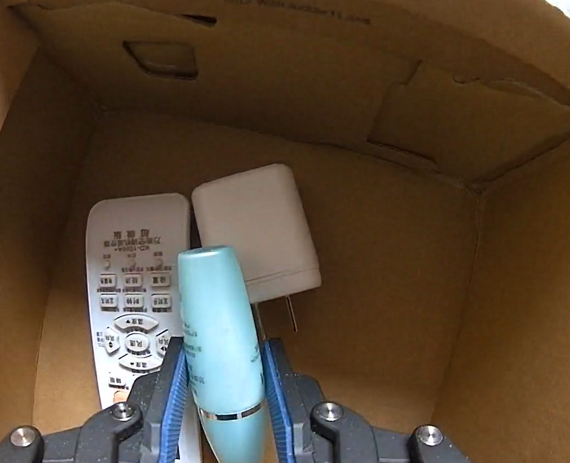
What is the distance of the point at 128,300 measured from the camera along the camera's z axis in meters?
0.124

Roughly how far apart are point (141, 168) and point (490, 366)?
0.598 ft

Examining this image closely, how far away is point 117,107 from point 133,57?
4.7 centimetres

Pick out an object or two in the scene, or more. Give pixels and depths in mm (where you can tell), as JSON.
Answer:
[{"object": "box floor", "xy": [370, 319], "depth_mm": 146}, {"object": "grey remote control", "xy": [131, 285], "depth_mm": 124}, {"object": "white charger plug", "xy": [257, 225], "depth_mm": 126}, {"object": "teal bottle", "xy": [219, 346], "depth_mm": 97}, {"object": "cardboard box", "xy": [534, 275]}]

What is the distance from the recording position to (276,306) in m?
0.145

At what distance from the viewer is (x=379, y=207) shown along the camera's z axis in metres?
0.151

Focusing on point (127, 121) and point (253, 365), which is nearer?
point (253, 365)

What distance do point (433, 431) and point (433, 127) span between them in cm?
10.5

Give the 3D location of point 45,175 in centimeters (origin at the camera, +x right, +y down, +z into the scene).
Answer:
(-10.6, -2.8, 12.3)

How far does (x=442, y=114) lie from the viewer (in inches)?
4.32

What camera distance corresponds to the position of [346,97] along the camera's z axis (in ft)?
0.389

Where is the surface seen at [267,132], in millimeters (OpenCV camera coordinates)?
(-7, -47, 154)

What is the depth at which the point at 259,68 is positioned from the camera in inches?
4.44

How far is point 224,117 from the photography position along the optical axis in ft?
0.492

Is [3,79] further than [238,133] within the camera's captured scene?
No

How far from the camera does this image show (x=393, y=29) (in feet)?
0.257

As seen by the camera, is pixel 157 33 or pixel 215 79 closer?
pixel 157 33

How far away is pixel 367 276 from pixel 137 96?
136mm
